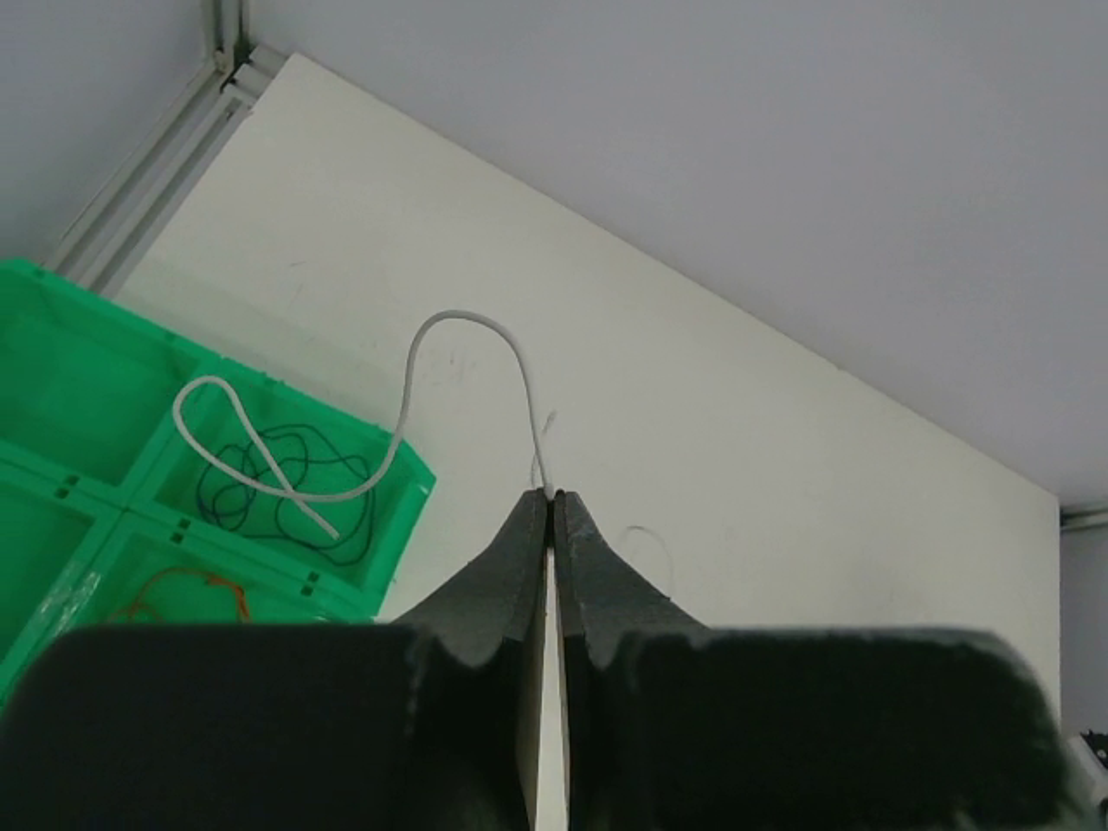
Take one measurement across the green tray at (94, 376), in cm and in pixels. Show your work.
Physical size ≈ 12.1 cm
Edges: (29, 469), (110, 303)
Size in pixels = √((110 − 29)² + (469 − 303)²) = 185 px
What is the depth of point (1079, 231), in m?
0.567
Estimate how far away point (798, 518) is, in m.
0.733
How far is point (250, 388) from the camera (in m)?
0.486
